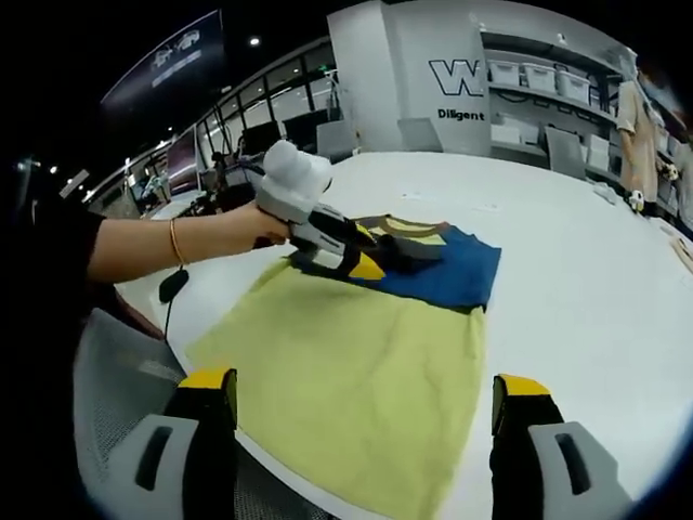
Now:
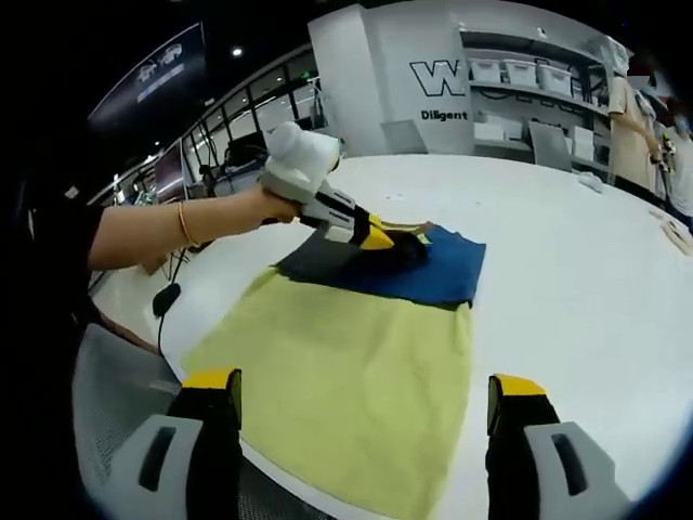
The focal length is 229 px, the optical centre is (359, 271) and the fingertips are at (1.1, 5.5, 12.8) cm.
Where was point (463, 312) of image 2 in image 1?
[477, 316]
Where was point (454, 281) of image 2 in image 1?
[468, 284]
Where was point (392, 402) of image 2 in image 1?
[399, 404]
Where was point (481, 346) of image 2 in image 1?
[492, 350]
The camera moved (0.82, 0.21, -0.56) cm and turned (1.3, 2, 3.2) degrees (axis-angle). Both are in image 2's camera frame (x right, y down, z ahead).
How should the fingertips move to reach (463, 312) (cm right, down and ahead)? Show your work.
In image 1: (477, 316)
Lens distortion: too large to triangulate
Estimated depth ≈ 23.9 cm
Right of the camera ≈ 12.0 cm
Down from the camera ≈ 4.7 cm
From the fingertips = (right, down, depth) - fingertips = (12.0, 4.7, 23.9) - (1.1, 5.5, 12.8) = (10.9, -0.8, 11.1) cm
Between the fingers? no
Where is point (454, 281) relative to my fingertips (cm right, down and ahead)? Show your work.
In image 1: (468, 284)
Lens distortion: small
Without the rotation = (468, 284) rotated by (-1.3, -2, -3.2) degrees = (459, 283)
Shift in x = 459 - 454 = 5 px, too small to triangulate
Estimated depth ≈ 28.5 cm
Right of the camera ≈ 12.6 cm
Down from the camera ≈ 1.3 cm
From the fingertips = (right, down, depth) - fingertips = (12.6, 1.3, 28.5) - (1.1, 5.5, 12.8) = (11.5, -4.2, 15.7) cm
Between the fingers? no
